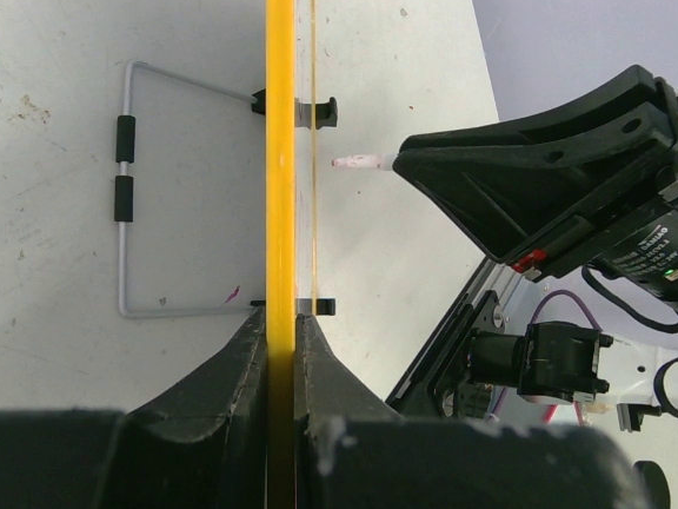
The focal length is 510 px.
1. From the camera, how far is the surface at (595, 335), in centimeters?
In this image, the depth of the surface at (595, 335) is roughly 53.5 cm.
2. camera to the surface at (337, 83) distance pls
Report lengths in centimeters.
The distance between the lens and the surface at (337, 83) is 44.5 cm.
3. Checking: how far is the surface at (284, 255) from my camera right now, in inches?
Measured from the camera, the surface at (284, 255) is 4.4 in away.
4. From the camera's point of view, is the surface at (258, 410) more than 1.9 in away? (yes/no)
yes
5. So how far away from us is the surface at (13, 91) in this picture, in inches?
Relative to the camera, the surface at (13, 91) sits at a depth of 9.6 in.
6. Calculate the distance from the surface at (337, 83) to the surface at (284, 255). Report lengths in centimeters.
The estimated distance from the surface at (284, 255) to the surface at (337, 83) is 36.5 cm.
